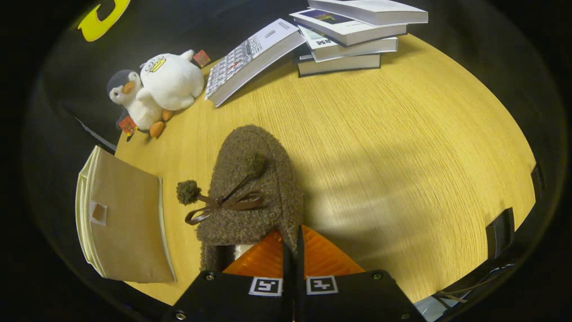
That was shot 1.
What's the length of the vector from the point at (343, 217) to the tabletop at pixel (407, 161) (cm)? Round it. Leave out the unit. 12
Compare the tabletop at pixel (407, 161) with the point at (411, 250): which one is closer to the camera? point at (411, 250)
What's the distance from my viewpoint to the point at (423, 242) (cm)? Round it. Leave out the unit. 16
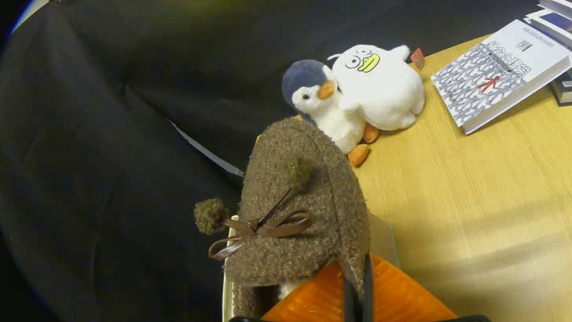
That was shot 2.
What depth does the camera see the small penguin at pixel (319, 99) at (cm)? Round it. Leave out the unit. 42
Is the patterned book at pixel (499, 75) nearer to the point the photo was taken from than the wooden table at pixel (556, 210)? No.
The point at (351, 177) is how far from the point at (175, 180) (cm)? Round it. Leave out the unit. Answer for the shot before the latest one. 33
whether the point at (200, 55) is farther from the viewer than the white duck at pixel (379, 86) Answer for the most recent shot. Yes.
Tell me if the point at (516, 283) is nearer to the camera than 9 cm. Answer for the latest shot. No.
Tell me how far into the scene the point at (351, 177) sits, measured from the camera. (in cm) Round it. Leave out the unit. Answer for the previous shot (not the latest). 23
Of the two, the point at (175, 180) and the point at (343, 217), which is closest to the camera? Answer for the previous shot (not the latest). point at (343, 217)
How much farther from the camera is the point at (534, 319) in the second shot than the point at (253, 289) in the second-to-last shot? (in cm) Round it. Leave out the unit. 8
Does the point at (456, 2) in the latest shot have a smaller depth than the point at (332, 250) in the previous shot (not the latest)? No.
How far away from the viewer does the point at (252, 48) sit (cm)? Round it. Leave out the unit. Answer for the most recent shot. 63
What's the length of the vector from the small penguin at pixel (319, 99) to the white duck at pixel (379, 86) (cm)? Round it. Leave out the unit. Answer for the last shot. 11
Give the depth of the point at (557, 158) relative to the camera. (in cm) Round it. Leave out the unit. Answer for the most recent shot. 21
